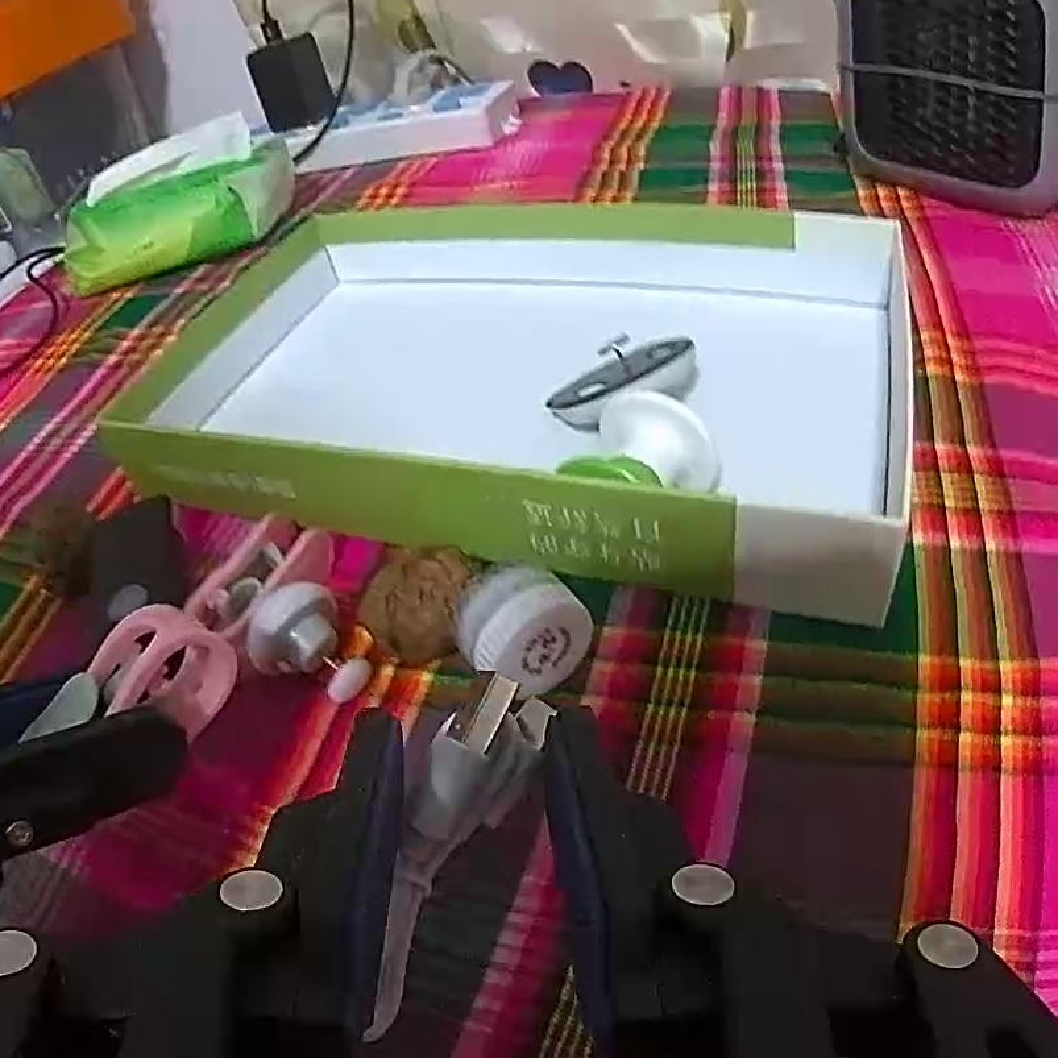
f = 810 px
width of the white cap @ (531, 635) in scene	28 mm.
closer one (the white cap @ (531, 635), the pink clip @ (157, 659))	The pink clip.
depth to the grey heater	256 mm.
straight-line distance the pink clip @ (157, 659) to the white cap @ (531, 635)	76 mm.
